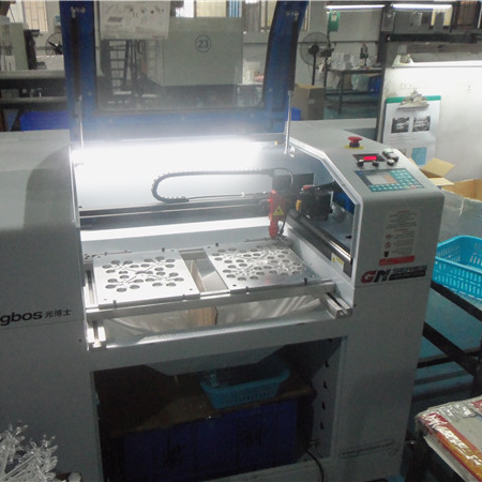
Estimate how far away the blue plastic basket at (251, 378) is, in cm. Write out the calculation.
Edge pixels: (205, 395), (290, 371)
Physical size ≈ 28.2 cm
Size in pixels = √((290 − 205)² + (395 − 371)²) = 88 px
Focal length ≈ 520 px
Depth = focal length × physical size ÷ size in pixels = 520 × 28.2 ÷ 88 = 166.6 cm
